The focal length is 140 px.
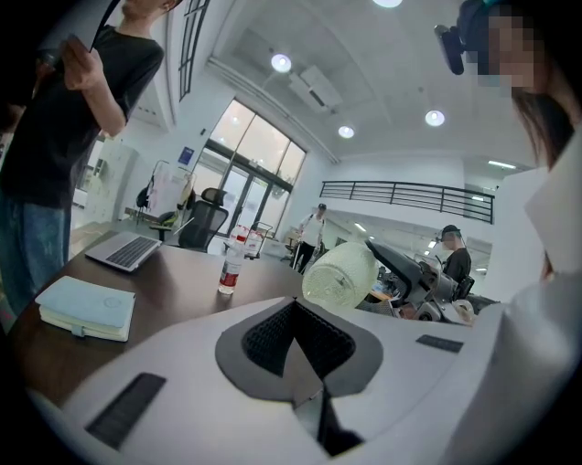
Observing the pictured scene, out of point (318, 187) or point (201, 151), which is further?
point (318, 187)

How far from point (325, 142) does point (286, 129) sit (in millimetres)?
1618

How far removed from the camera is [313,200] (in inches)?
225.47

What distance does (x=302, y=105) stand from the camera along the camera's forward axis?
3.687 metres

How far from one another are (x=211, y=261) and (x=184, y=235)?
959 millimetres

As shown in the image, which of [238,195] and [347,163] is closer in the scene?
[238,195]

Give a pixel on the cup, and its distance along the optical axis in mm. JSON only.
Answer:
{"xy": [339, 274], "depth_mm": 122}

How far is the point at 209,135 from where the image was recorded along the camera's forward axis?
2.967m

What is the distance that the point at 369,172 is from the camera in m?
4.384

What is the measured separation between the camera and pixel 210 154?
11.001ft

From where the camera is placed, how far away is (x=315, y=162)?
5.352 meters

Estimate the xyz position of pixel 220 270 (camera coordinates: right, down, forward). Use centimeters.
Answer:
(-33.9, 18.7, 62.1)

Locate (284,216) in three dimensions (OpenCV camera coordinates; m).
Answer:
(-0.260, -0.626, 5.206)

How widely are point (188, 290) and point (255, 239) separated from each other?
2.819 metres

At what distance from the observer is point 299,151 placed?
5104 millimetres

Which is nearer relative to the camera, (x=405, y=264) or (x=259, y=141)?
(x=405, y=264)

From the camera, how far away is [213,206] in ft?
4.379

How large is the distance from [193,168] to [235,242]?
152.48 inches
